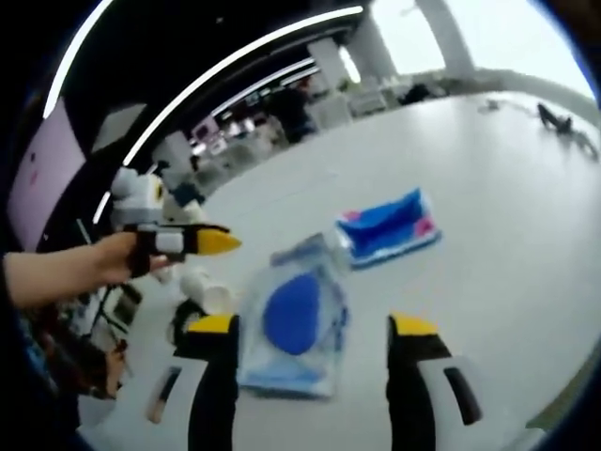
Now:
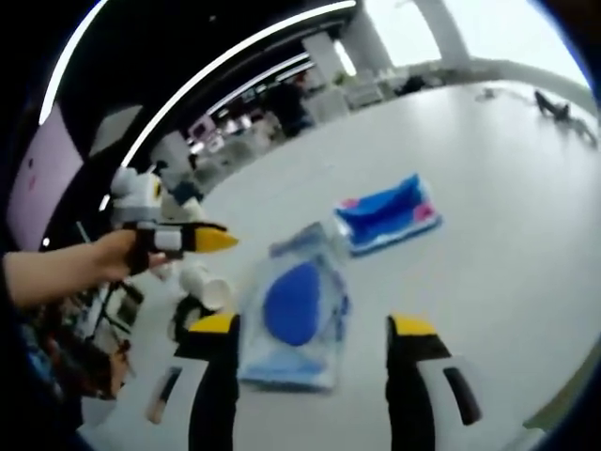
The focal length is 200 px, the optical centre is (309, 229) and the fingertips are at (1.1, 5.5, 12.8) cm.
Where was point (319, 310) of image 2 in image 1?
[319, 321]
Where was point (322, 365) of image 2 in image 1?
[321, 374]
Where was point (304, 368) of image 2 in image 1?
[303, 376]
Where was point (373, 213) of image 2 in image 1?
[374, 227]
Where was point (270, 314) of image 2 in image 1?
[270, 323]
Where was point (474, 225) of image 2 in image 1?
[473, 241]
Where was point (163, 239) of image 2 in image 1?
[165, 241]
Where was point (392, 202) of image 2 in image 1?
[393, 216]
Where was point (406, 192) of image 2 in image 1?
[407, 206]
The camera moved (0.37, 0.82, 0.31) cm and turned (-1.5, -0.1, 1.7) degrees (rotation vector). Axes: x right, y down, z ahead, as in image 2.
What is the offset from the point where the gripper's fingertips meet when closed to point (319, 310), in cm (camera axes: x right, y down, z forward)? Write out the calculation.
Match in image 1: (319, 321)
Lens distortion: small
With the camera's turn undone = (319, 321) rotated by (1.5, 0.1, -1.7) degrees = (322, 314)
Parallax in y = 314 − 310 = 4 px, too small to triangulate
Depth ≈ 20.6 cm
Right of the camera ≈ 1.1 cm
Down from the camera ≈ 8.9 cm
Offset = (right, down, depth) − fingertips = (1.1, 8.9, 20.6) − (1.1, 5.5, 12.8) = (0.0, 3.4, 7.8) cm
Is that point where the fingertips would close? no
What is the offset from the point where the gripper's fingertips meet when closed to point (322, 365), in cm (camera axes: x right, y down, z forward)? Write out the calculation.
Match in image 1: (321, 374)
Lens distortion: too large to triangulate
Depth ≈ 15.9 cm
Right of the camera ≈ 1.2 cm
Down from the camera ≈ 13.1 cm
Offset = (right, down, depth) − fingertips = (1.2, 13.1, 15.9) − (1.1, 5.5, 12.8) = (0.1, 7.6, 3.1) cm
Is that point where the fingertips would close? no
